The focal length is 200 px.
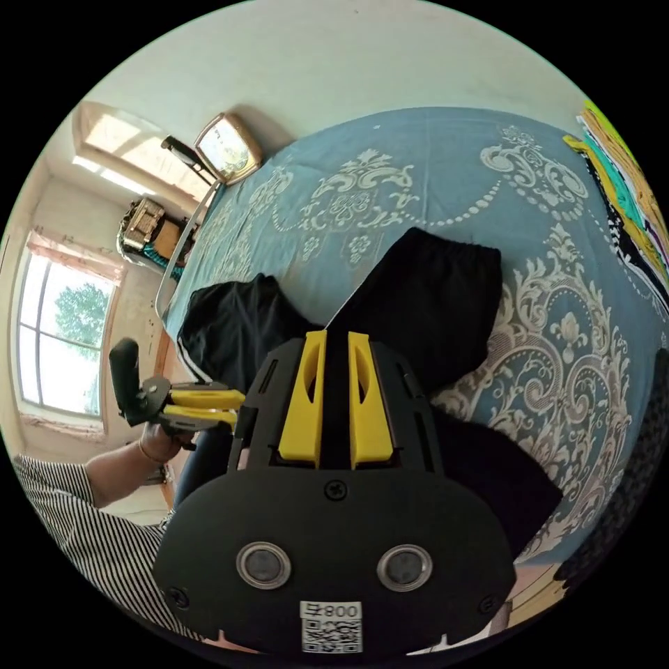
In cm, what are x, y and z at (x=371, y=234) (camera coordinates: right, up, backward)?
(7.6, 23.2, -39.4)

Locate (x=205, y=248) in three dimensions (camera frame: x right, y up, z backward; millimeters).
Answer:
(-802, 551, -951)

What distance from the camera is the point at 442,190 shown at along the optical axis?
32.3cm

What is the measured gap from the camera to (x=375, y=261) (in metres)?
0.374

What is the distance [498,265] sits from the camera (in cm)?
24.0

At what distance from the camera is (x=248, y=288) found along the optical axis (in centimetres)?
53.2

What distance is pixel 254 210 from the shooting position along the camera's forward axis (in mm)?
720

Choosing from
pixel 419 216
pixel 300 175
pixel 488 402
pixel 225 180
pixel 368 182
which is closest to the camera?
pixel 488 402

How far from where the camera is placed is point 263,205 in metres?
0.686

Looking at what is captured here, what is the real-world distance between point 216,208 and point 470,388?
5.523ft

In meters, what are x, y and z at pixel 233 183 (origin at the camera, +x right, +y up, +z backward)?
(-0.746, 1.111, -1.012)

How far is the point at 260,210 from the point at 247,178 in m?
0.590

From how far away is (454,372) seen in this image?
0.259 metres

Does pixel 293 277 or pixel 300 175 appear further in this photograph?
pixel 300 175

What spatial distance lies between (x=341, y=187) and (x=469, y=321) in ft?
1.673

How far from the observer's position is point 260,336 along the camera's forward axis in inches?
18.72

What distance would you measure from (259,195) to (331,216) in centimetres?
56.9

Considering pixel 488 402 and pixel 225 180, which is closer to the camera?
pixel 488 402

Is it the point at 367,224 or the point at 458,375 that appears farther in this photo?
the point at 367,224

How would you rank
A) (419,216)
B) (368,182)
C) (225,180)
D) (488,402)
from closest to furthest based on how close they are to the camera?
(488,402), (419,216), (368,182), (225,180)

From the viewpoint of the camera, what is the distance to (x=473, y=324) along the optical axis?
24.7 centimetres

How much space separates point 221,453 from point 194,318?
51.3 cm

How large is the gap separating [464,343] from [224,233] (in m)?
1.132
